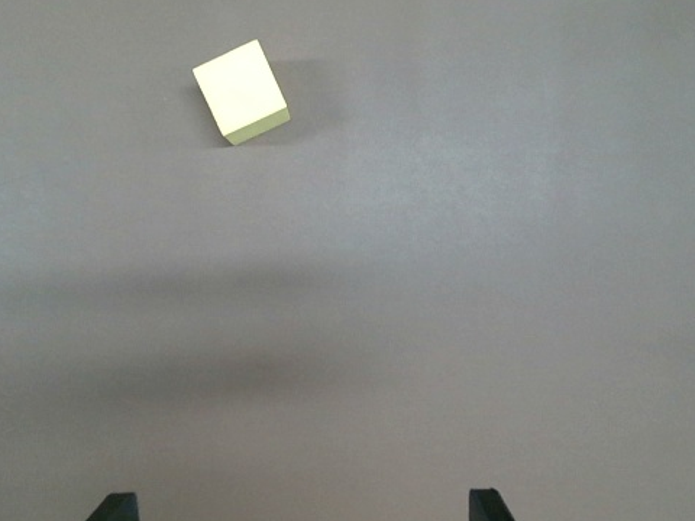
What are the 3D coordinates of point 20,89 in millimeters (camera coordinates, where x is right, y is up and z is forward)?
(-309, 162, 534)

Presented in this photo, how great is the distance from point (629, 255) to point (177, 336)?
17.87 inches

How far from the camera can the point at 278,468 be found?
1.842 ft

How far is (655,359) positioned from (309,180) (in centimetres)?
39.1

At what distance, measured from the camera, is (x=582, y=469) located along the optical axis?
0.567 metres

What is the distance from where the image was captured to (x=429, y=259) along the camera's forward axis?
551 millimetres

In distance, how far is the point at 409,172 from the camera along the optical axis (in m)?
0.546

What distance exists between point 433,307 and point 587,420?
199 millimetres

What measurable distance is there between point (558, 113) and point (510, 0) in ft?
0.373

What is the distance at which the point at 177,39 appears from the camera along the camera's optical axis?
53.4 centimetres

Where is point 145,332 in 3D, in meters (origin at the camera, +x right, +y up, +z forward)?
(-0.201, -0.071, 0.550)

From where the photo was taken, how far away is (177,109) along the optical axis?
53.8 centimetres

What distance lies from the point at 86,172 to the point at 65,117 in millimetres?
54

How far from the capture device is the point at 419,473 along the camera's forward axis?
0.565 m

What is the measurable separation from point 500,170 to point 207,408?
1.224 ft

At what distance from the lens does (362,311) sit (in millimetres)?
553

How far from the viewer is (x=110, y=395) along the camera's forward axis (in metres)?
0.553

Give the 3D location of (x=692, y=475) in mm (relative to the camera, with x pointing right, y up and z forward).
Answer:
(360, -224, 570)
